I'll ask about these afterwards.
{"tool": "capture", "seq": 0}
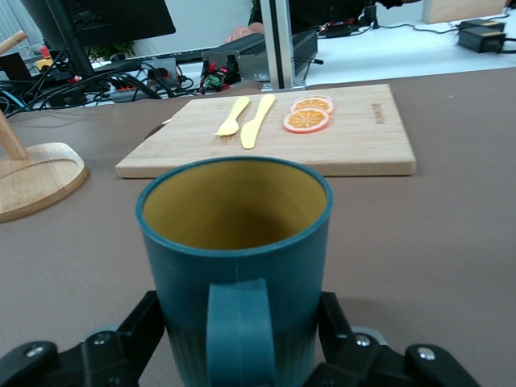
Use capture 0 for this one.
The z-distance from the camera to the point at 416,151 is 327 millimeters.
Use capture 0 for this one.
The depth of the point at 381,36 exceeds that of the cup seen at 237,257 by 815 millimeters.
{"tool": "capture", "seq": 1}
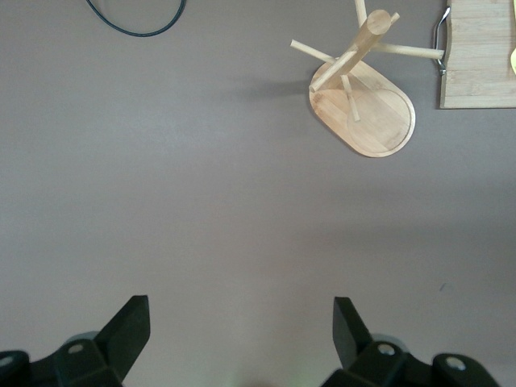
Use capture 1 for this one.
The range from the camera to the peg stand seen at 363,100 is 589 millimeters.
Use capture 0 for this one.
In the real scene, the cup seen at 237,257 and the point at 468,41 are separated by 791 millimeters, point to point.
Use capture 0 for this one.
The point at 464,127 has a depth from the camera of 356 millimeters.
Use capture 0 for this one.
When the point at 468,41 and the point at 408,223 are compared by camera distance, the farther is the point at 468,41.
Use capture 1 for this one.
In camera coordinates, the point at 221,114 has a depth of 615 millimeters.
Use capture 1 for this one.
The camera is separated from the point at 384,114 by 591 millimeters.
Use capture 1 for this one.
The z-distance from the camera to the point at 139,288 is 675 millimeters.
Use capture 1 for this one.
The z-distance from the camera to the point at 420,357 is 662 millimeters.
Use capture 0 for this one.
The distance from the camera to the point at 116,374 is 85 millimeters.
